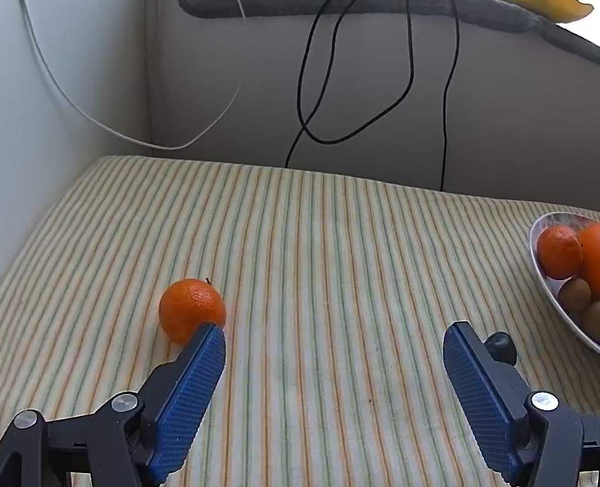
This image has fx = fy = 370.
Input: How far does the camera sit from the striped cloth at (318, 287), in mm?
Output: 238 mm
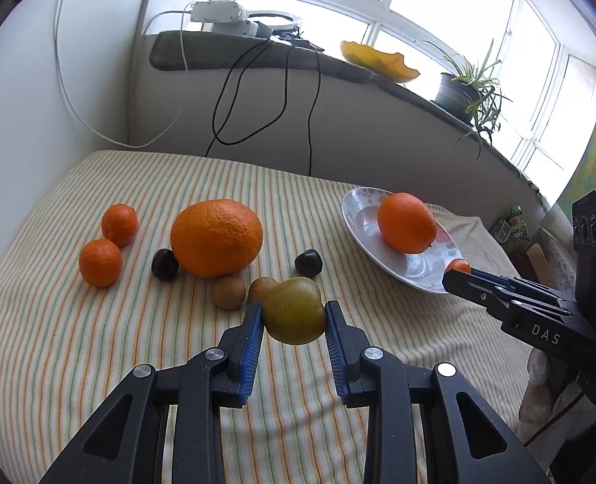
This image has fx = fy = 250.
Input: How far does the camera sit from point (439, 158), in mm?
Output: 525 mm
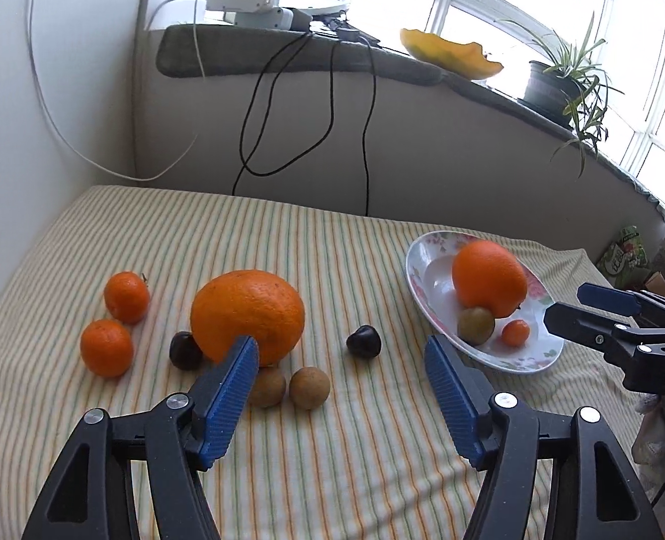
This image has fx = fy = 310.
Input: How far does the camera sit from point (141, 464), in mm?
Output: 126 mm
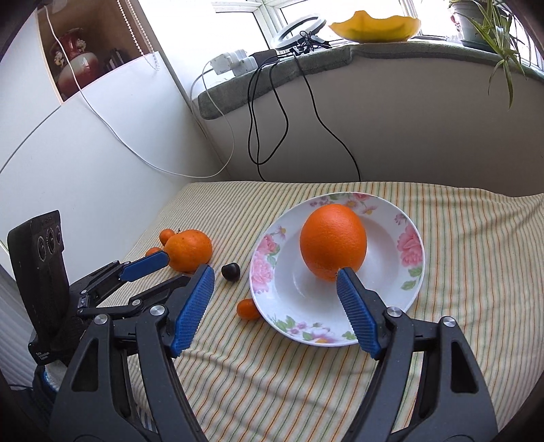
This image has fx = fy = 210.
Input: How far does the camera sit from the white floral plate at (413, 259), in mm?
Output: 161 mm
